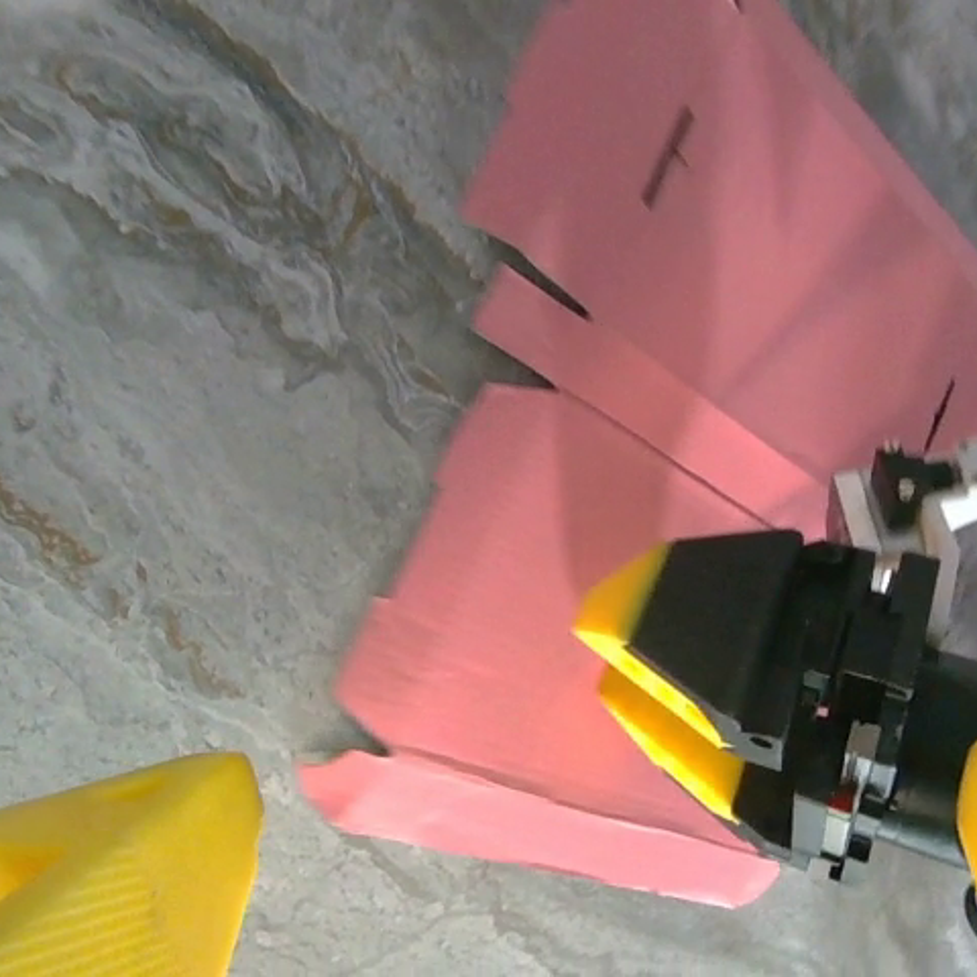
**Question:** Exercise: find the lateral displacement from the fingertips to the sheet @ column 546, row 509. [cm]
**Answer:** left 2.0

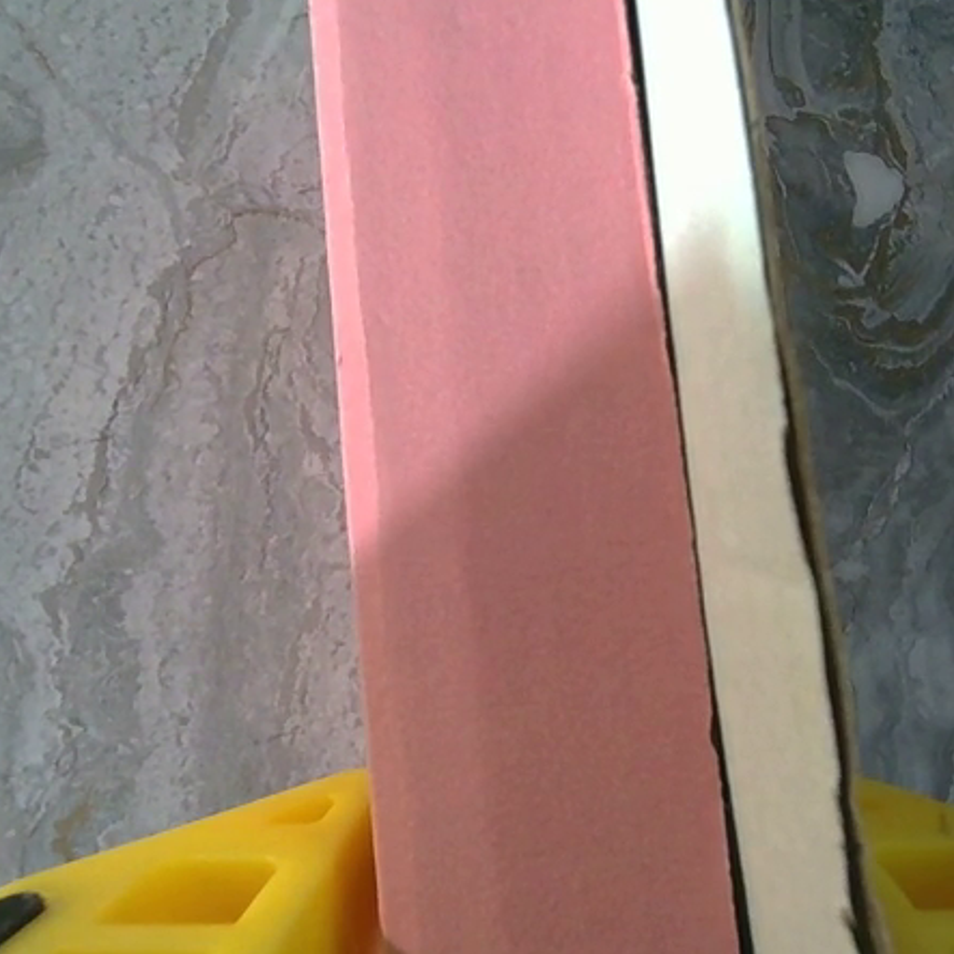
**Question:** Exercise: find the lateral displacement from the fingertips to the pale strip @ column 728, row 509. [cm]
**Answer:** right 1.0

